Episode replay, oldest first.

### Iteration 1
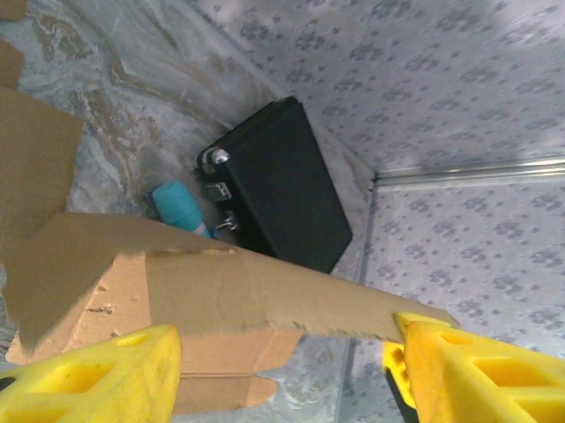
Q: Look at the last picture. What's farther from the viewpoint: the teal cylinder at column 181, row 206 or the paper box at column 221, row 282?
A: The teal cylinder
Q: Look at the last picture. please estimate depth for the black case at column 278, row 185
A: ~51.3 cm

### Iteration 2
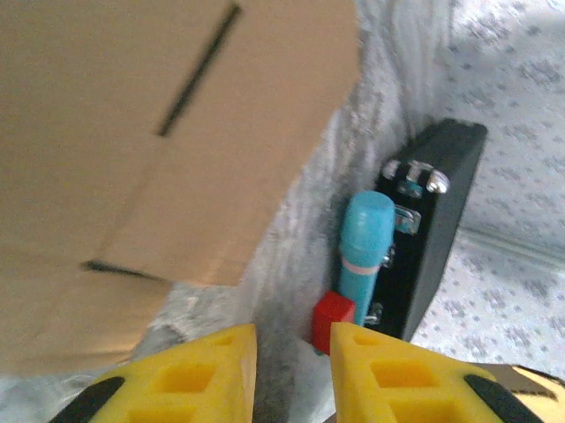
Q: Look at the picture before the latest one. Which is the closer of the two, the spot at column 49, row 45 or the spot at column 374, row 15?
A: The spot at column 49, row 45
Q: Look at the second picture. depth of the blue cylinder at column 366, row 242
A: ~29.6 cm
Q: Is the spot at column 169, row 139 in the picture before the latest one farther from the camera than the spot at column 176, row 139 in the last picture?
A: Yes
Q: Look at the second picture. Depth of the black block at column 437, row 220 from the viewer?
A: ~34.6 cm
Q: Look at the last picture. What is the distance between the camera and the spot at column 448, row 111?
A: ~54.7 cm
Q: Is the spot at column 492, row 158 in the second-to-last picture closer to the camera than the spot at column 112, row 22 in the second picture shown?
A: No
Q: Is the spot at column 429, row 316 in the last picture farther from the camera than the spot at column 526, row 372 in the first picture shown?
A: Yes
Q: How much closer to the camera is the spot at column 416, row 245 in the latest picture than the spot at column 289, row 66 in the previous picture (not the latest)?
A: 22.6 cm
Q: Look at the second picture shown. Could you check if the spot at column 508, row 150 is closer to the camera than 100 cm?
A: Yes
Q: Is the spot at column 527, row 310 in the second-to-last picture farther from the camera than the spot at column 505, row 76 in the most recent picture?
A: Yes
